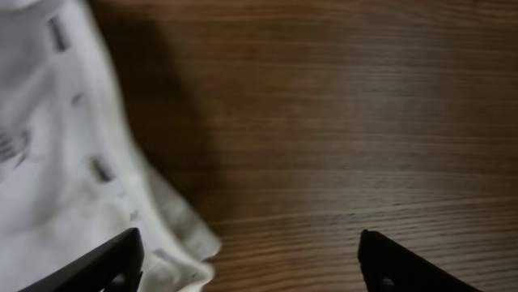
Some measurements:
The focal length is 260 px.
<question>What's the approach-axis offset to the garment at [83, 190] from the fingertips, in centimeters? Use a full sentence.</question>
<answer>In the pointing direction, the distance still to close between the jaws and the garment at [83, 190] is 4.7cm.</answer>
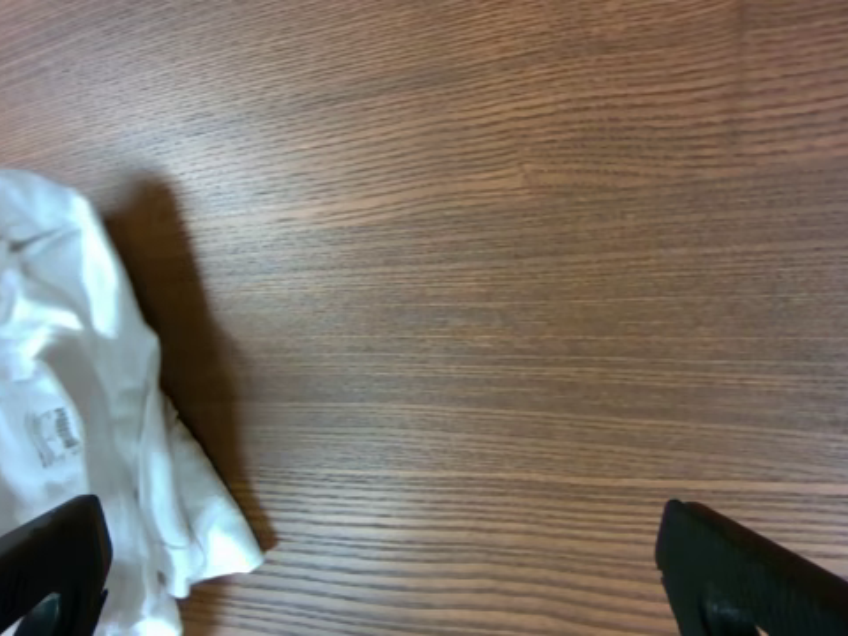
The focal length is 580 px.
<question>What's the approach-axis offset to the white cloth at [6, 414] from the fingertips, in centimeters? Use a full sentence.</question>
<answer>In the pointing direction, the distance still to close between the jaws and the white cloth at [6, 414] is 14.6cm.</answer>
